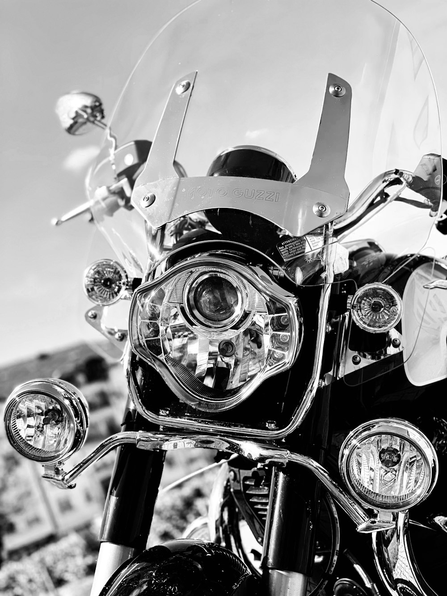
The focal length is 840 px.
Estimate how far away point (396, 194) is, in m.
1.190
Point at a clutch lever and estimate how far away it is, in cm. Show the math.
Position in the image: (102, 202)
Edge pixels: (52, 224), (131, 189)
Apparent size = √((131 - 52)² + (224 - 189)²) = 86 px
Actual size ≈ 14.1 cm
Depth = focal length · actual size / apparent size = 840 · 14.1 / 86 = 137.7 cm
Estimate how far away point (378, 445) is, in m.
1.048
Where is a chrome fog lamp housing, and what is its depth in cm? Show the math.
Position in the image: (389, 465)
Edge pixels: (342, 445), (435, 483)
Apparent size = √((435 - 342)² + (483 - 445)²) = 100 px
Actual size ≈ 12.4 cm
Depth = focal length · actual size / apparent size = 840 · 12.4 / 100 = 104.2 cm
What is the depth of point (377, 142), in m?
1.195
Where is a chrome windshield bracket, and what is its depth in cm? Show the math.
Position in the image: (249, 192)
Edge pixels: (137, 181), (344, 166)
Apparent size = √((344 - 137)² + (181 - 166)²) = 208 px
Actual size ≈ 28.0 cm
Depth = focal length · actual size / apparent size = 840 · 28.0 / 208 = 113.1 cm
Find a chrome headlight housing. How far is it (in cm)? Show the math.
Position in the image: (215, 329)
Edge pixels: (130, 322), (300, 337)
Apparent size = √((300 - 130)² + (337 - 322)²) = 171 px
Actual size ≈ 22.2 cm
Depth = focal length · actual size / apparent size = 840 · 22.2 / 171 = 109.1 cm
